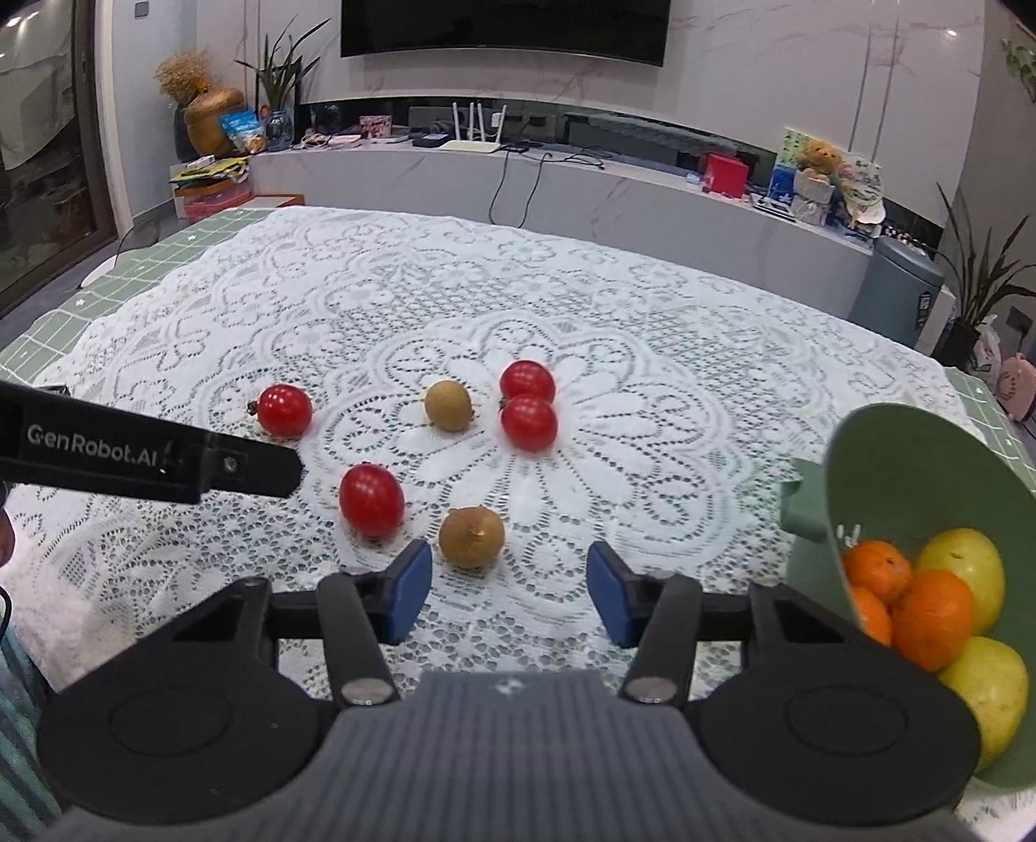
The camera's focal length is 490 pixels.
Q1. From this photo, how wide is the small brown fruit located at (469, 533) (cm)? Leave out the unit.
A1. 2.7

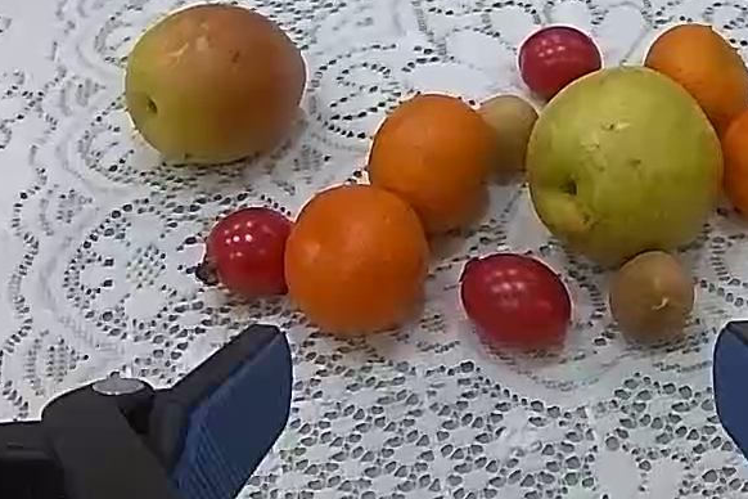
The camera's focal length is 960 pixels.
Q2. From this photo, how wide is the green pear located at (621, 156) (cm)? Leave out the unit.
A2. 6.2

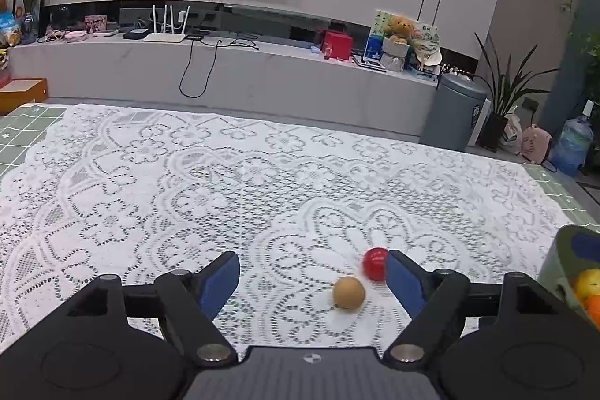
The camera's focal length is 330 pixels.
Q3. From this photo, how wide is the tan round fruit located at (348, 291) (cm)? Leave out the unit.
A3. 2.6

